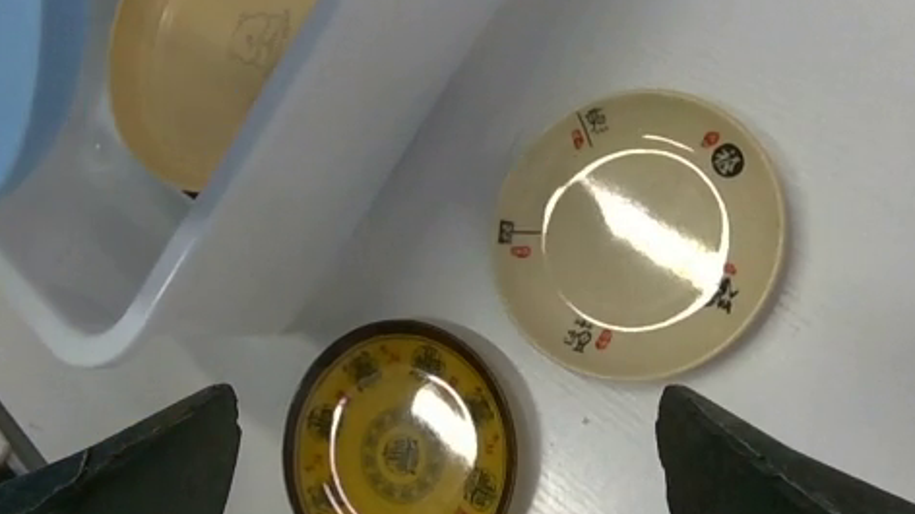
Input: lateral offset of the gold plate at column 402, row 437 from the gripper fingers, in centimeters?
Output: Roughly 3.6 centimeters left.
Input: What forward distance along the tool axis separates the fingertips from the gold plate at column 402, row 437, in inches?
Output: About 5.6 inches, forward only.
